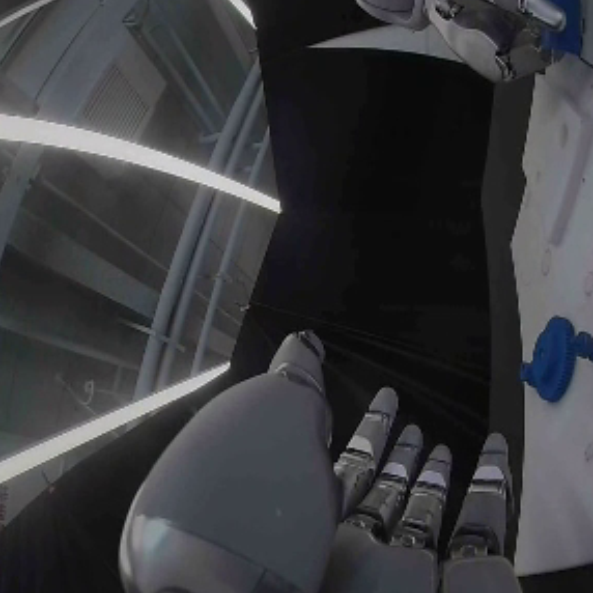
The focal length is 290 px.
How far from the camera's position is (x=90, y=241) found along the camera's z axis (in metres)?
1.97

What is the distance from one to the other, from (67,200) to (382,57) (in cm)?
229.3

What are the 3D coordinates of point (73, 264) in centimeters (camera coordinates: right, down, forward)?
(-177.1, -27.3, 183.0)

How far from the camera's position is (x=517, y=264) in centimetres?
28.7

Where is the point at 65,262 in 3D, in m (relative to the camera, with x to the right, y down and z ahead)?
(-1.813, -0.288, 1.774)

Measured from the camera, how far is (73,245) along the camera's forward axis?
181.6 centimetres

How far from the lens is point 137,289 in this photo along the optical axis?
228.8 cm

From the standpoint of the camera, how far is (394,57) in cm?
97.6

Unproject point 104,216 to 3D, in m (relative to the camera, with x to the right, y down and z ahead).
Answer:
(-1.620, -0.603, 2.053)

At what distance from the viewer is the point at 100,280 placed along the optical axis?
2.02m

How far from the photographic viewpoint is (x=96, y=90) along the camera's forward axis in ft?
6.22

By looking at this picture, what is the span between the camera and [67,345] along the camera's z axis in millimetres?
1888

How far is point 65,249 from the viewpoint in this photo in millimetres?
1766
